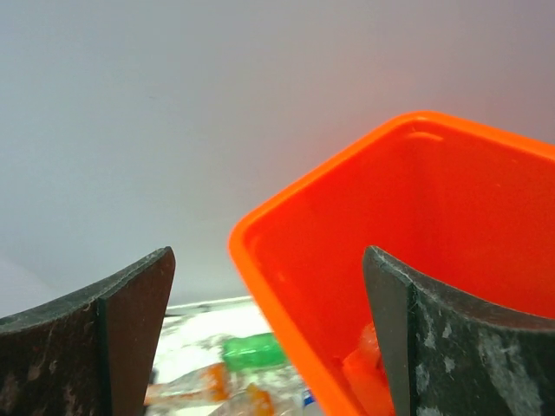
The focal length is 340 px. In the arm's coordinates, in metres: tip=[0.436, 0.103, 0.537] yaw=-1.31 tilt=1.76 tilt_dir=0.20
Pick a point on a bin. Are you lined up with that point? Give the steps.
Bin: at (449, 192)
Spot straight below the gripper: (341, 387)
Error right in the image ≈ 0.157 m
Error up in the image ≈ 0.249 m
Image right, in the arm's axes = (cos(yaw), sin(yaw)) = (cos(-1.31), sin(-1.31)) = (0.258, -0.966)
Image up, in the arm's axes = (-sin(yaw), cos(yaw)) = (0.966, 0.258)
Move = error right * image right + error up * image up = 0.157 * (0.258, -0.966) + 0.249 * (0.966, 0.258) = (0.281, -0.087) m
Goal = tip + move = (0.436, 0.103) + (0.281, -0.087) = (0.717, 0.016) m
Distance to move = sqrt(0.281^2 + (-0.087)^2) = 0.294 m
Lined up (within 0.02 m)? 0.294 >= 0.02, so no
